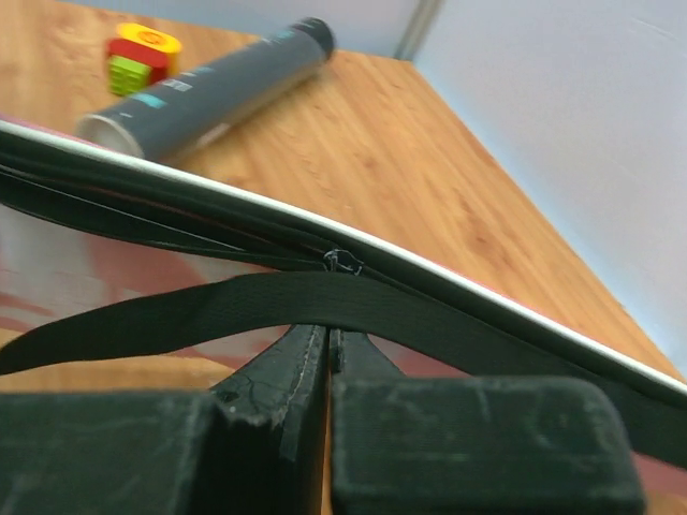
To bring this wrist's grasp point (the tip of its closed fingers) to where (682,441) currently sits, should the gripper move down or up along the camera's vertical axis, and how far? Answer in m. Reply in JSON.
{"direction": "down", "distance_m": 0.040}

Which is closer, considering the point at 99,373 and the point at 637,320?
the point at 99,373

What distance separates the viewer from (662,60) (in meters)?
0.512

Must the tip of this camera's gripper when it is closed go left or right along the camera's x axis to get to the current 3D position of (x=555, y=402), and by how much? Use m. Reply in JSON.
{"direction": "right", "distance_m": 0.019}

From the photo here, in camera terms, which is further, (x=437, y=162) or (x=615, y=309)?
(x=437, y=162)

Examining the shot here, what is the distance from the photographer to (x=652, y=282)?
21.29 inches

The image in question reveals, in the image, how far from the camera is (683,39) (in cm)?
49.3

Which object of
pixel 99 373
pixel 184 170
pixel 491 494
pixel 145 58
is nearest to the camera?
pixel 491 494

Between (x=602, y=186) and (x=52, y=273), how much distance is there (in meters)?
0.609

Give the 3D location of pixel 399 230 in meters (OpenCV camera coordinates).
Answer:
(0.060, -0.029, 0.489)

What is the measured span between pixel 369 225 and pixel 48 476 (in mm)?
451

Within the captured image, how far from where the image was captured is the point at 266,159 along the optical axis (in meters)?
0.487

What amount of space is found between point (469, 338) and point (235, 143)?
0.415m

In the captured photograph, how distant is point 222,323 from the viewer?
123 mm

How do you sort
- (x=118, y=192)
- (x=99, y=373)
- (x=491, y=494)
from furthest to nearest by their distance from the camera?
(x=99, y=373)
(x=118, y=192)
(x=491, y=494)

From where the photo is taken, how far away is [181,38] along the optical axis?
1.936 ft

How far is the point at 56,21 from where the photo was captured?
1.686ft

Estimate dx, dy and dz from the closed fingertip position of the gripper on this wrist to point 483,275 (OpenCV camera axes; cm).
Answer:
(15.4, 0.2, 34.2)

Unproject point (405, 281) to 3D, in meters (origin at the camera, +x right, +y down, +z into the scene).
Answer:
(0.017, 0.006, 0.125)

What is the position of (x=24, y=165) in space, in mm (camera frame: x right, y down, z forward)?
(-85, -25, 123)

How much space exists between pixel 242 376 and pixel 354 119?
0.566 m

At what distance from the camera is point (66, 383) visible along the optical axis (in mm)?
273

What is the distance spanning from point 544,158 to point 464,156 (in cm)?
11.1

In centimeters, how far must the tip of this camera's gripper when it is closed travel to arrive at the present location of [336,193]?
35.2

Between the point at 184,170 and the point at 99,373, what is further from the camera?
the point at 184,170

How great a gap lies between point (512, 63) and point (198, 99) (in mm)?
482

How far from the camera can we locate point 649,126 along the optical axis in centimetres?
52.8
